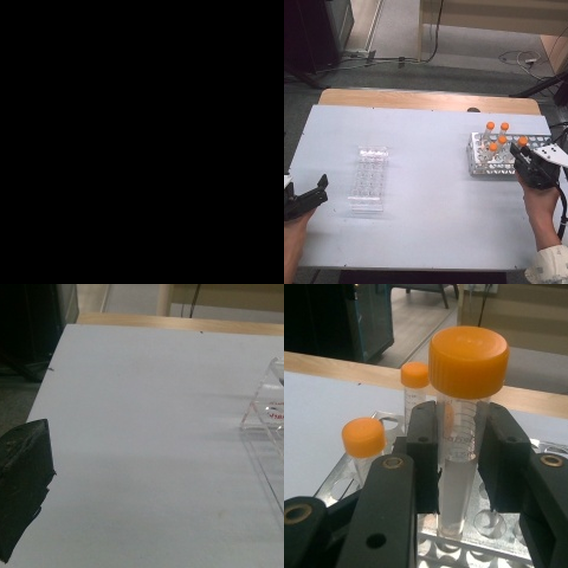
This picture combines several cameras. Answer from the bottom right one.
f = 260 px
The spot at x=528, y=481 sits 73 millimetres from the camera.
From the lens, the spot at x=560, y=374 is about 1849 millimetres away.
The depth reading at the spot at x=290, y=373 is 439 millimetres.
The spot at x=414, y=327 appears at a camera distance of 2614 millimetres.
